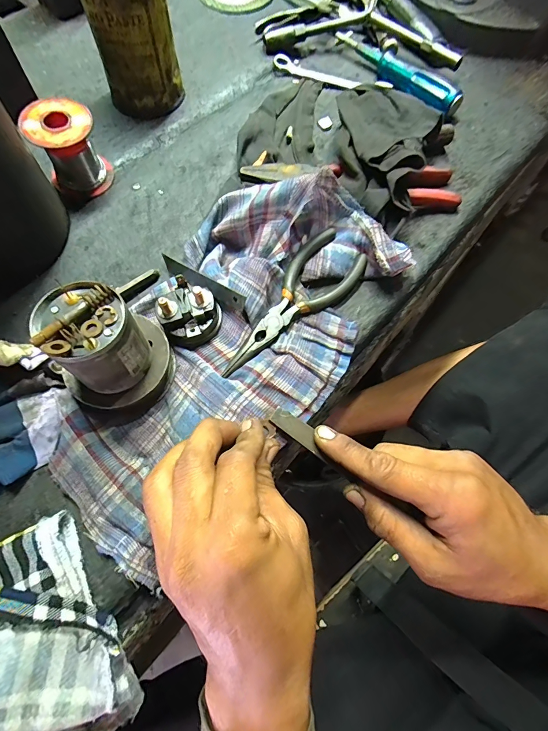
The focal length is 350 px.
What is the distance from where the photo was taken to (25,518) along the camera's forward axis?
221 mm

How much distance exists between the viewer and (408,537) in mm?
210

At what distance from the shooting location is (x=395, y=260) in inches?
10.59

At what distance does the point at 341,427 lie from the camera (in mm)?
556

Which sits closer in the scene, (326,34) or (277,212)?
(277,212)

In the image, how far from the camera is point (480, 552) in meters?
0.19

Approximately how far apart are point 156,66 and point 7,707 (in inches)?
18.84

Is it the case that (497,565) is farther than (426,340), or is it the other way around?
(426,340)

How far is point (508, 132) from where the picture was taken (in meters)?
0.38

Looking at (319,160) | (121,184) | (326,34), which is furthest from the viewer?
(326,34)

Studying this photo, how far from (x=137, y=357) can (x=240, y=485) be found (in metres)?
0.10

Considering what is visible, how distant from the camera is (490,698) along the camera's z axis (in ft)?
0.95

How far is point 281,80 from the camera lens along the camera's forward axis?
406 millimetres

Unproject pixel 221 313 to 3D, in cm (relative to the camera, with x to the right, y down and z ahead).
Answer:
(-4.2, -4.2, 27.6)

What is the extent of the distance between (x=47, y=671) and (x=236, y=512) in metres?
0.14

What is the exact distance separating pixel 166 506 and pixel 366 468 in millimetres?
121

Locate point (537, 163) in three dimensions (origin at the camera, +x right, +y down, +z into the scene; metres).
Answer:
(0.849, -0.650, 1.113)

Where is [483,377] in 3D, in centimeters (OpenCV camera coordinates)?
(27.5, 1.6, 45.5)

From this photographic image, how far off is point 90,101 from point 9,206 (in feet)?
0.74

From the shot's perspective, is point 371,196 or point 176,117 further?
point 176,117

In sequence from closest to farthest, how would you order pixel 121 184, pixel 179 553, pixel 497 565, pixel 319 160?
1. pixel 179 553
2. pixel 497 565
3. pixel 121 184
4. pixel 319 160

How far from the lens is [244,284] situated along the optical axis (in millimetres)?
266

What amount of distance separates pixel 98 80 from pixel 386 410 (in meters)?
0.54
